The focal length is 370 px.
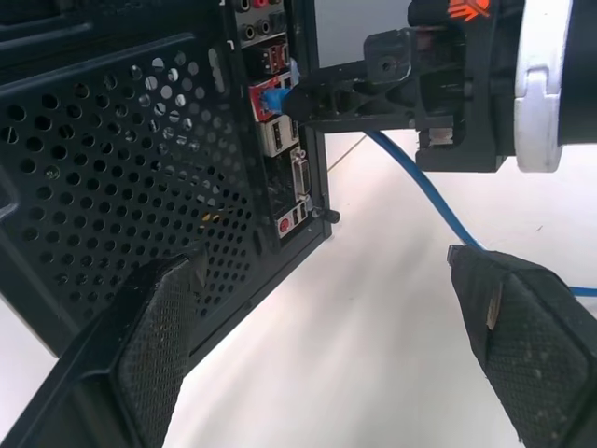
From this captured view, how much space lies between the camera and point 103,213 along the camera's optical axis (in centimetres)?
13.8

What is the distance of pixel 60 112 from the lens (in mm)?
117

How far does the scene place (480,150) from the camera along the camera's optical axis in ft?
0.383

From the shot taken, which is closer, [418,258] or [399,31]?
[399,31]

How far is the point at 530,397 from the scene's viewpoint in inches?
2.58

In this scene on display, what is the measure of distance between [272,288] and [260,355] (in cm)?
4.8

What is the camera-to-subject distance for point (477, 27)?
0.102 metres

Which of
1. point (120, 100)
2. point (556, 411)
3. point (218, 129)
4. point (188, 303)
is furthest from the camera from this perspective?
point (218, 129)

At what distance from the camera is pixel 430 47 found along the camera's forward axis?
113 millimetres

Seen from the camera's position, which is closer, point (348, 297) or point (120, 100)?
point (120, 100)

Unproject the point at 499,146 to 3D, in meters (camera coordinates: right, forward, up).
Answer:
(0.063, 0.114, 0.025)

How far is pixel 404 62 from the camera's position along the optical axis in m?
0.097

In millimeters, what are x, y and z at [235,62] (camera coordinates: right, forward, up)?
(-29, 167, 75)

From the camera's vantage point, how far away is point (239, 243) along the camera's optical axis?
0.673ft

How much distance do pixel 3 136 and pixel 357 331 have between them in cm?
18.6

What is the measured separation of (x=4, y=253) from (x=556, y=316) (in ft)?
0.488

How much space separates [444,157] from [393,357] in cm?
12.1

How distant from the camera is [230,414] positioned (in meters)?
0.186

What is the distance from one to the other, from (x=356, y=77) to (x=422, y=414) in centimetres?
15.4

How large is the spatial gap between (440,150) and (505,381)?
78 mm

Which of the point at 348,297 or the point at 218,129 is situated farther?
the point at 348,297

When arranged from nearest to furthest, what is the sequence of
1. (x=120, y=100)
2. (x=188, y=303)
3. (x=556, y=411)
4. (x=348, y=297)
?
(x=556, y=411)
(x=188, y=303)
(x=120, y=100)
(x=348, y=297)

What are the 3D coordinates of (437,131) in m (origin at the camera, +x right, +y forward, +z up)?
(0.047, 0.125, 0.033)
